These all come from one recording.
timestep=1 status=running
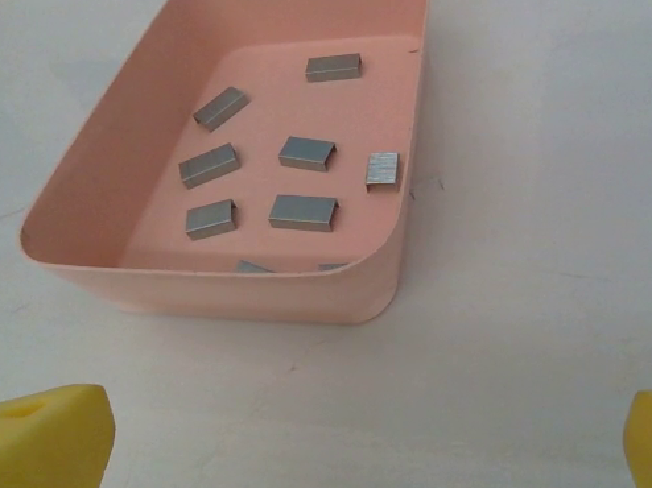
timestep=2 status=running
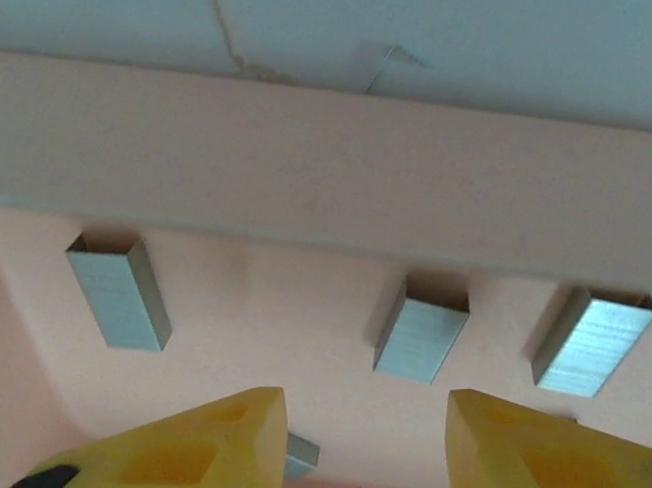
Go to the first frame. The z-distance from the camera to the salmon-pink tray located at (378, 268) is 149 millimeters.
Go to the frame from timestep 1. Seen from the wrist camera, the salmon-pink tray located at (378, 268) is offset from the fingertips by 3 millimeters to the right.
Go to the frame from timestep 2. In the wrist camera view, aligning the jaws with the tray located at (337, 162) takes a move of 4 millimeters to the left and 50 millimeters up.
